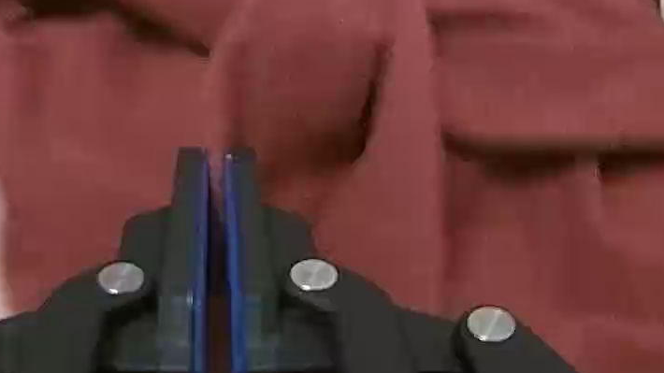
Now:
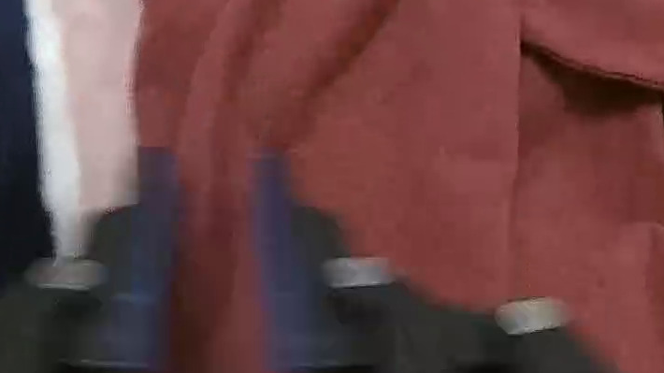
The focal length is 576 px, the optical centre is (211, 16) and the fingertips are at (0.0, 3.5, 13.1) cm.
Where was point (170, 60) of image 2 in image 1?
[34, 243]
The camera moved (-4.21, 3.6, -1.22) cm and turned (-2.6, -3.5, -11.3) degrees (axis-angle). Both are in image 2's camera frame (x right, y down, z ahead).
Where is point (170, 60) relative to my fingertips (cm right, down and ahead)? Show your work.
Match in image 1: (34, 243)
Lens distortion: too large to triangulate
Estimated depth ≈ 16.8 cm
Right of the camera = (x - centre x) · depth / focal length = (170 - 211) · 16.8 / 576 = -1.2 cm
Down from the camera = (y - centre y) · depth / focal length = (60 - 16) · 16.8 / 576 = 1.3 cm
From the fingertips = (right, down, depth) - fingertips = (-1.2, 1.3, 16.8) - (0.0, 3.5, 13.1) = (-1.2, -2.2, 3.7) cm
Between the fingers? no
